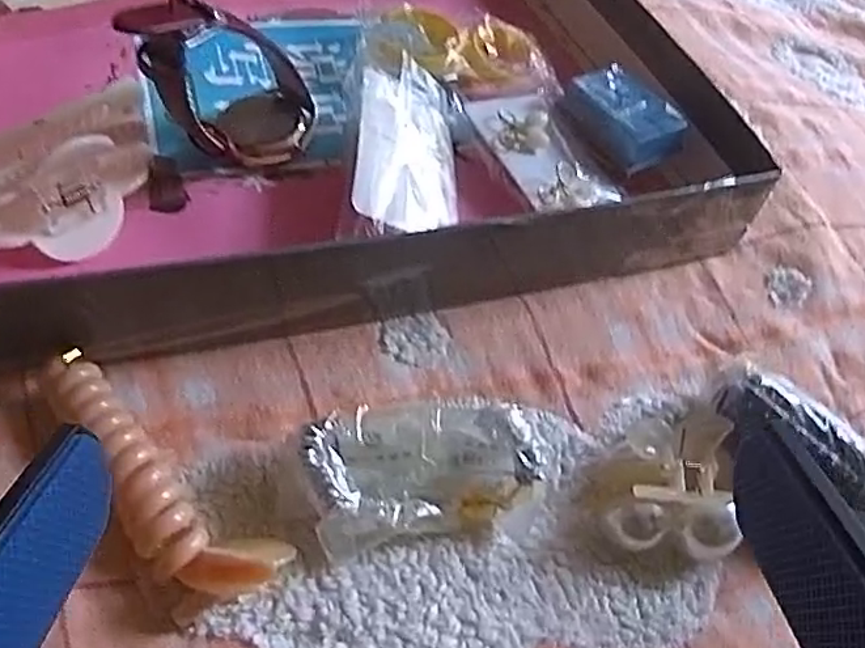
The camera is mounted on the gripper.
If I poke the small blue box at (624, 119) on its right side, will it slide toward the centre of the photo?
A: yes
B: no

A

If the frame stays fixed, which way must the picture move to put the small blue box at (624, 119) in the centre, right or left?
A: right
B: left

B

